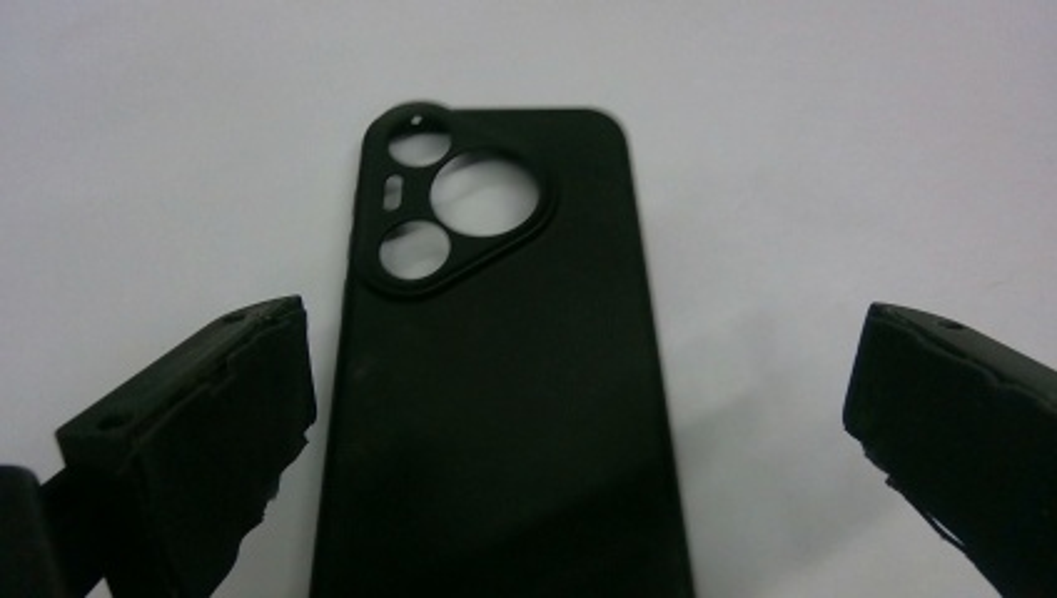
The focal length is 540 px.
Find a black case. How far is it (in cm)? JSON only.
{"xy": [499, 492], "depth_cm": 11.7}
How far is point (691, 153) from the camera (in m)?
0.168
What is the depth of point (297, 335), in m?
0.087
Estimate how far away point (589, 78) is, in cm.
18.0
